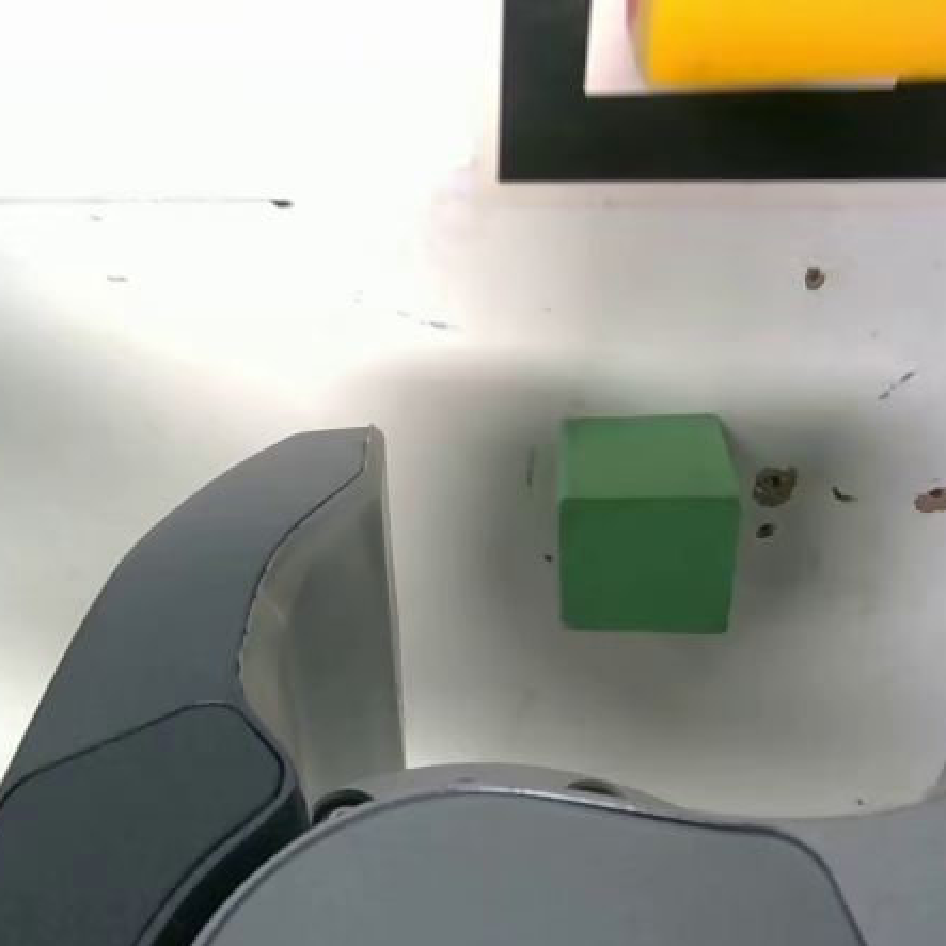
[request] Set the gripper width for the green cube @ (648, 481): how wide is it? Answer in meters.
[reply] 0.04 meters.
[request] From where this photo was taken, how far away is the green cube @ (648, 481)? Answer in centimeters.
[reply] 19 centimeters.
